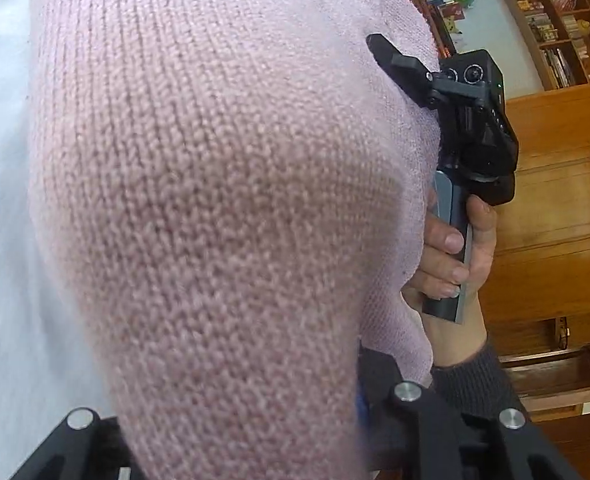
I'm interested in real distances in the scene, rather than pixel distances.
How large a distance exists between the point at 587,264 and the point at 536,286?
31.3 centimetres

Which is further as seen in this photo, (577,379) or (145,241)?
(577,379)

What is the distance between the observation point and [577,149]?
1276mm

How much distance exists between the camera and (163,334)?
5.1 cm

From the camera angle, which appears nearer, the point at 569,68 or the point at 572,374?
the point at 569,68

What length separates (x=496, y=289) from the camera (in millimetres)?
1599

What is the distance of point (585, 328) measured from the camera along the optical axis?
56.08 inches

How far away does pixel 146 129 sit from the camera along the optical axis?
48mm

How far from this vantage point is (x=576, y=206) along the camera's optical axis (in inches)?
51.53

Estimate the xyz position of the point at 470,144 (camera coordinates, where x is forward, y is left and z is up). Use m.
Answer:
(0.207, -0.116, 0.064)

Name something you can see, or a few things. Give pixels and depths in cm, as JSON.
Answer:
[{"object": "pink sweater", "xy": [208, 210], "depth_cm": 5.2}]

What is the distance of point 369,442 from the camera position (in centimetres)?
6.5

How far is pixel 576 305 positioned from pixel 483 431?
1.912 metres

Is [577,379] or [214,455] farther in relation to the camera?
[577,379]

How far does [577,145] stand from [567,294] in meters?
0.749

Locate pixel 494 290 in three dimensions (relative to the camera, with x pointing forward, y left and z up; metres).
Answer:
(1.604, -1.038, -0.259)

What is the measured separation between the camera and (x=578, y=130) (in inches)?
49.44
